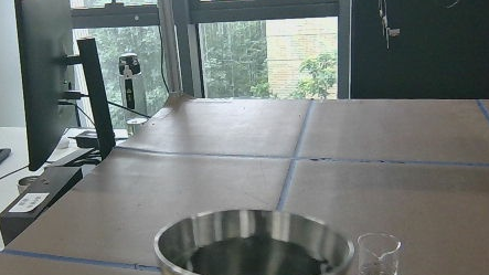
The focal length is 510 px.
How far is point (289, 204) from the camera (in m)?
0.85
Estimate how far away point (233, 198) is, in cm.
88.8
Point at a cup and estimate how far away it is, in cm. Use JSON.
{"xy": [378, 255], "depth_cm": 64.5}
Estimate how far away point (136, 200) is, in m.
0.91
